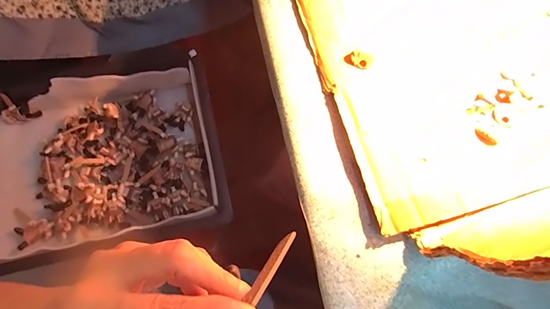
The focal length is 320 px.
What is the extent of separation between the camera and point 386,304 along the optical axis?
26.6 cm

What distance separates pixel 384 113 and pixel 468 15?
0.474 ft

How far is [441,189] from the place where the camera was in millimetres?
280

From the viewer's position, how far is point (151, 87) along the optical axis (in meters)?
0.605

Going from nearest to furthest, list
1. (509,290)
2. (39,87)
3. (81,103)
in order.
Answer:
(509,290), (39,87), (81,103)

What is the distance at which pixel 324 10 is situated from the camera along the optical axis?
32.1cm

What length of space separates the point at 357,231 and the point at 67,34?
0.642m

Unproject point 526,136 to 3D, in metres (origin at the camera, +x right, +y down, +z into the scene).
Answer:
(0.235, -0.017, 0.296)

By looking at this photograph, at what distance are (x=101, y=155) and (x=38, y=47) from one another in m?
0.240

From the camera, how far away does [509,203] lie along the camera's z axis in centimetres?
28.0

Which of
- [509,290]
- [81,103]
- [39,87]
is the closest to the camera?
[509,290]

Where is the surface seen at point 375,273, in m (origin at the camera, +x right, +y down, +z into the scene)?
(0.086, 0.101, 0.270)

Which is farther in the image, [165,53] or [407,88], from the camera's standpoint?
[165,53]

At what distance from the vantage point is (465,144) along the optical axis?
0.960ft

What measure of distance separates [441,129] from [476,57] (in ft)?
0.299

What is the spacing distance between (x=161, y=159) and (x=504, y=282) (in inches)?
19.96

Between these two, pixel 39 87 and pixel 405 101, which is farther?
pixel 39 87

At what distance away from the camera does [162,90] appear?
24.62 inches

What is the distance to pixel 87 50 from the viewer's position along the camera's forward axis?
625mm

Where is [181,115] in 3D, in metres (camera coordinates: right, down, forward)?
(-0.175, -0.072, 0.593)

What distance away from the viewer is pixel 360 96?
30.1 centimetres

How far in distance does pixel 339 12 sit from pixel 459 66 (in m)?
0.131

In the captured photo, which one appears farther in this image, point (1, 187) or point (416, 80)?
point (1, 187)
